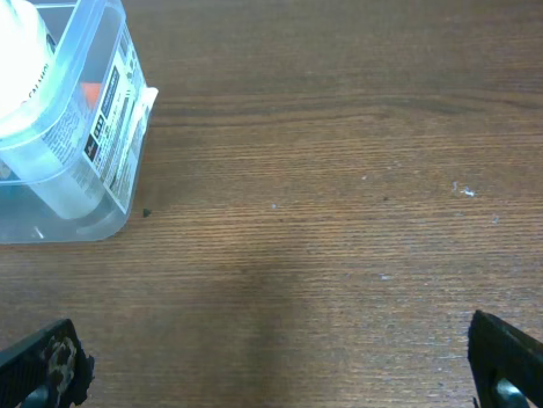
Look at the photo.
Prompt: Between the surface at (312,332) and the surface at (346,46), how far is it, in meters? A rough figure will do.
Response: ~0.21 m

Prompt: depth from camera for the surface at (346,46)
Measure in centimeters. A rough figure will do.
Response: ~28 cm

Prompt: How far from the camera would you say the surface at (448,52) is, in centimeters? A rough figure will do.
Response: ~27 cm

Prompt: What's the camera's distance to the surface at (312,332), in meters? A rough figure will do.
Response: ~0.18 m

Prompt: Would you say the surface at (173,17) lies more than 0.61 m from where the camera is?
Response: No

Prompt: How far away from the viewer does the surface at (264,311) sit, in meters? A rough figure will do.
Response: ~0.18 m

